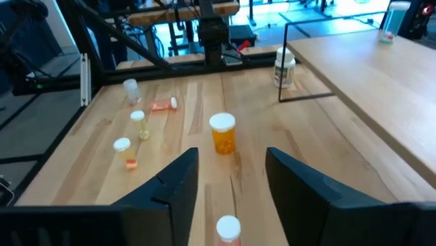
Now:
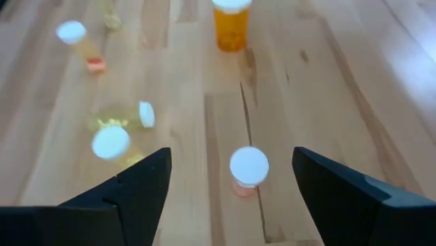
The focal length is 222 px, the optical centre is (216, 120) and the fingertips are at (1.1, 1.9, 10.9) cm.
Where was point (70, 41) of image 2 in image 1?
[120, 149]
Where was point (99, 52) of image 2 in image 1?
[134, 155]
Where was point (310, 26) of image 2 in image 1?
[279, 136]
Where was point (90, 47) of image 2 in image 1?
[130, 153]
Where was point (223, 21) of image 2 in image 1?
[217, 136]
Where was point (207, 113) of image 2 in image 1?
[206, 197]
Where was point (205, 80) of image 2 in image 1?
[206, 174]
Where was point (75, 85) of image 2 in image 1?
[115, 178]
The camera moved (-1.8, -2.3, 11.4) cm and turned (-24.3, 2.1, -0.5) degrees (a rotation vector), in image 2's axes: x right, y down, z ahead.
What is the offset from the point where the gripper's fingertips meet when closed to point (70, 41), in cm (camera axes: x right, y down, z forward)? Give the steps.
Match in image 1: (120, 149)
Lens distortion: small
With the camera's turn undone = (120, 149) rotated by (24.3, -2.1, 0.5) degrees = (106, 51)
Parallax in x = 106 - 70 = 36 px
Pixels from centre = 106 - 216 = -110 px
Depth = (focal length * move right - pixels from centre * move ahead) / parallax = (222 * (-1.8) - (-110) * 11.4) / 36 = (-399.6 - (-1254)) / 36 = 854.4 / 36 = 23.7 cm
Right of the camera: about -15.9 cm
Down from the camera: about -8.5 cm
From the fingertips = (right, down, depth) - fingertips = (-15.9, -8.5, 23.7) - (1.1, 1.9, 10.9) = (-17.0, -10.4, 12.8) cm
Between the fingers? no
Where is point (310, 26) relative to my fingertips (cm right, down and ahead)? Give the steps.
Match in image 1: (279, 136)
Lens distortion: small
With the camera's turn undone = (279, 136) rotated by (24.3, -2.1, 0.5) degrees = (274, 39)
Parallax in x = 274 - 310 = -36 px
Pixels from centre = 274 - 216 = 58 px
Depth = (focal length * move right - pixels from centre * move ahead) / parallax = (222 * (-1.8) - 58 * 11.4) / (-36) = (-399.6 - 661.2) / (-36) = -1060.8 / (-36) = 29.5 cm
Right of the camera: about 12.6 cm
Down from the camera: about -12.6 cm
From the fingertips = (right, down, depth) - fingertips = (12.6, -12.6, 29.5) - (1.1, 1.9, 10.9) = (11.5, -14.5, 18.6) cm
Between the fingers? no
